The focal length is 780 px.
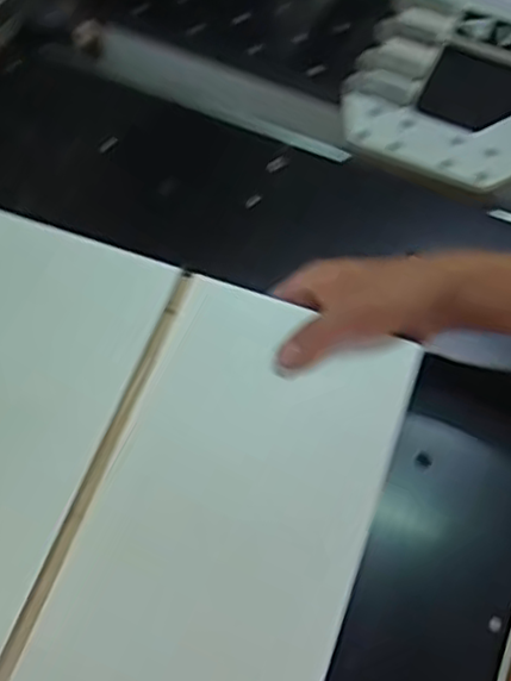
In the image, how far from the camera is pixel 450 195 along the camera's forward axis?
2.313 ft

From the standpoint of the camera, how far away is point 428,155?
69.1 centimetres

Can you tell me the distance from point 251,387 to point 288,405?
0.098 feet

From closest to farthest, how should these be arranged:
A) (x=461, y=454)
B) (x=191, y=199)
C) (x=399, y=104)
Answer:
1. (x=461, y=454)
2. (x=399, y=104)
3. (x=191, y=199)

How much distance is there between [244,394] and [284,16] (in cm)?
41.9

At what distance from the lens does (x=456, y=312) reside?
1.702ft

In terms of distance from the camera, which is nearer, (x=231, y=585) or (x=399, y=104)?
(x=231, y=585)

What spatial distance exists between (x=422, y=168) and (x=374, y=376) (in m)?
0.240

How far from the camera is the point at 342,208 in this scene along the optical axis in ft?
2.516

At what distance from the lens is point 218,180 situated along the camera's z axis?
2.580 ft

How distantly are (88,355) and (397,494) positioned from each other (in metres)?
0.248

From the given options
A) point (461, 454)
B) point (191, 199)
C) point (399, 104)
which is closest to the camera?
point (461, 454)

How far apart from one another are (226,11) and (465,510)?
53.9cm

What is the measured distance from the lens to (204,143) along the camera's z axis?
2.558ft

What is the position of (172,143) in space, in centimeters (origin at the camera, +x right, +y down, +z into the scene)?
(-8.4, -19.9, 78.1)

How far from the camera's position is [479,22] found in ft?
2.552

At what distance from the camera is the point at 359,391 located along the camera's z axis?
0.555m

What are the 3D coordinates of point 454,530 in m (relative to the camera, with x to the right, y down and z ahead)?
(0.144, 0.137, 0.564)

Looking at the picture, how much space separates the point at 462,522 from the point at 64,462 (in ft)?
0.959

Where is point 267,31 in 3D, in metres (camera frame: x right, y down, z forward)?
(0.012, -0.305, 0.758)

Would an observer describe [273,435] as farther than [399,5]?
No

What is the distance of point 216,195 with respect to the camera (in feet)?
2.582

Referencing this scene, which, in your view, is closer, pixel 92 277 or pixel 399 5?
pixel 92 277
